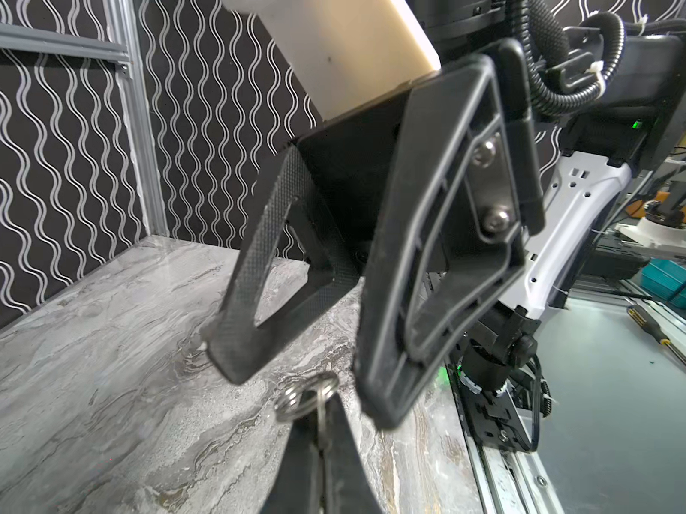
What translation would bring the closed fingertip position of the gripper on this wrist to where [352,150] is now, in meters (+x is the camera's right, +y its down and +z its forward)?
(0.010, -0.083, 0.011)

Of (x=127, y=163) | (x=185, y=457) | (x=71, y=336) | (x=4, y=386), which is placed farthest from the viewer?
(x=127, y=163)

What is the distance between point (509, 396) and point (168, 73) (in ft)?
2.850

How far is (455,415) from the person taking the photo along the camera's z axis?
17.06 inches

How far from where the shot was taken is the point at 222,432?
14.25 inches

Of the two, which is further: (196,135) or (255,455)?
(196,135)

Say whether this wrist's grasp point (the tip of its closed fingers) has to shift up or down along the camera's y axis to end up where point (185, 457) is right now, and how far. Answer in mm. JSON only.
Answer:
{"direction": "down", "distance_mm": 170}

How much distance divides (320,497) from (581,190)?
0.417 m

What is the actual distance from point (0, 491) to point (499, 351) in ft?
1.877

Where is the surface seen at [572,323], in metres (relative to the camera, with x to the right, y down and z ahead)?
(0.477, 0.127, 0.646)

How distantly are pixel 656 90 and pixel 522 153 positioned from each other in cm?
33.0

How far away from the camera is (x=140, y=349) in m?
0.439

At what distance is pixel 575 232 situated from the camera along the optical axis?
1.168ft

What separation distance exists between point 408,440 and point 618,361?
451 mm

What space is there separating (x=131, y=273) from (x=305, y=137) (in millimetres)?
653

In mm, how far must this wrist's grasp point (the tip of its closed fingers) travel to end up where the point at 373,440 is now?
340

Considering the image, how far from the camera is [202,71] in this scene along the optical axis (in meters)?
0.586

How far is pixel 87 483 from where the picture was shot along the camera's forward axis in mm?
298

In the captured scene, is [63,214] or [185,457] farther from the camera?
[63,214]

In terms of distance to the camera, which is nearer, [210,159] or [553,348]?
[553,348]

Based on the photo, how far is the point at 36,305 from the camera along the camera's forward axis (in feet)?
1.647

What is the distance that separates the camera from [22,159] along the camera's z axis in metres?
0.443

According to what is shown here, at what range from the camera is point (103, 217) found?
0.612 meters

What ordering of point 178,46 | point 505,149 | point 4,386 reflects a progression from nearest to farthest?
point 505,149, point 4,386, point 178,46

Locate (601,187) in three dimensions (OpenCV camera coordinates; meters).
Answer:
(0.288, -0.074, 0.339)

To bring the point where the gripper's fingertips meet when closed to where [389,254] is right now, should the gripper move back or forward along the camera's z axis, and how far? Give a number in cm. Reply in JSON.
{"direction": "back", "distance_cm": 3.5}

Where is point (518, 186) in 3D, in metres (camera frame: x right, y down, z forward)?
(0.060, -0.023, 0.103)
